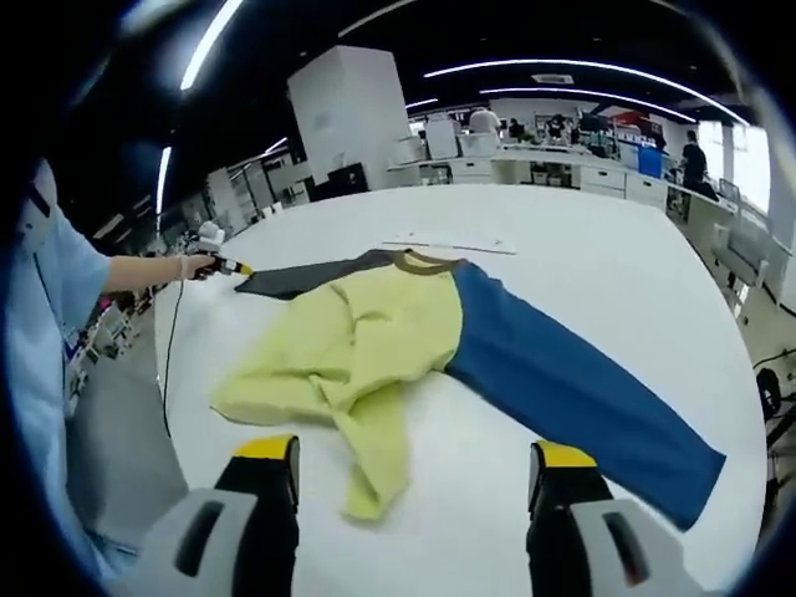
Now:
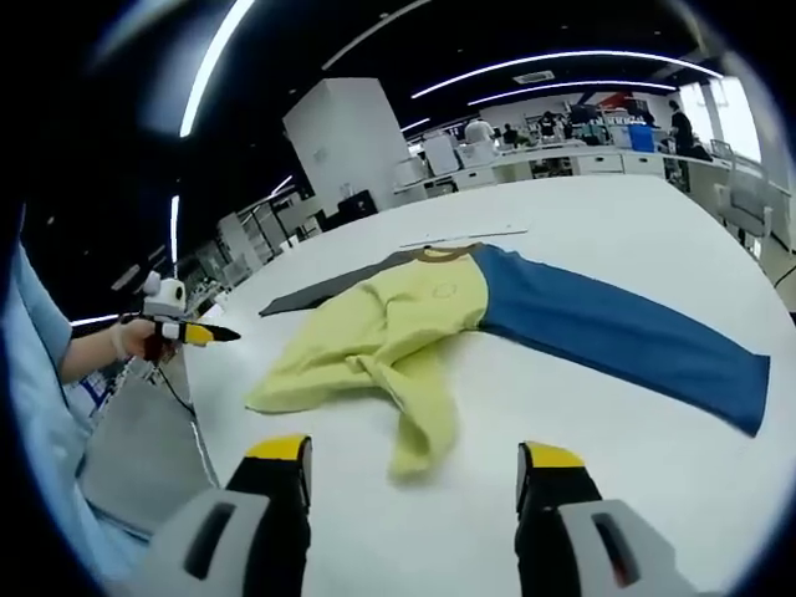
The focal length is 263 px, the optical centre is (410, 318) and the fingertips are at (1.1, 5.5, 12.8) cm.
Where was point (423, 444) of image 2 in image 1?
[374, 496]
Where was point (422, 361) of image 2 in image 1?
[382, 402]
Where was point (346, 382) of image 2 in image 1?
[306, 408]
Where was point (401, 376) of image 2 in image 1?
[357, 423]
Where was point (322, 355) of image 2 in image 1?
[286, 368]
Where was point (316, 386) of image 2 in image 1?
[277, 404]
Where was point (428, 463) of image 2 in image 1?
[378, 514]
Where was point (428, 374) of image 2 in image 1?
[387, 419]
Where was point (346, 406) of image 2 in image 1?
[307, 432]
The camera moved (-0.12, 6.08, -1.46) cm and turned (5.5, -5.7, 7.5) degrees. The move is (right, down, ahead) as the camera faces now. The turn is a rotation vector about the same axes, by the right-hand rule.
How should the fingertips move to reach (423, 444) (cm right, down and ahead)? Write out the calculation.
Same point in image 1: (374, 496)
Lens distortion: too large to triangulate
Depth by eye: about 16.6 cm
Right of the camera: about 0.9 cm
Down from the camera: about 8.7 cm
Offset = (right, down, depth) - fingertips = (0.9, 8.7, 16.6) - (1.1, 5.5, 12.8) = (-0.2, 3.2, 3.8) cm
Is that point where the fingertips would close? no
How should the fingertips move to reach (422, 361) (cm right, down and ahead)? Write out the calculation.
Same point in image 1: (382, 402)
Lens distortion: small
Without the rotation = (382, 402) rotated by (-5.5, 5.7, -7.5) degrees = (421, 432)
Disparity in y = 432 - 361 = 71 px
Pixels from centre = 432 - 318 = 114 px
Depth = (focal length * move down - pixels from centre * move ahead) / disparity = (263 * 6.08 - 114 * (-1.46)) / 71 = (1599.04 - (-166.44)) / 71 = 1765.48 / 71 = 24.9 cm
Right of the camera = (x - centre x) * depth / focal length = (422 - 410) * 24.9 / 263 = 1.1 cm
Down from the camera = (y - centre y) * depth / focal length = (361 - 318) * 24.9 / 263 = 4.1 cm
Offset = (right, down, depth) - fingertips = (1.1, 4.1, 24.9) - (1.1, 5.5, 12.8) = (0.0, -1.4, 12.1) cm
Is that point where the fingertips would close? no
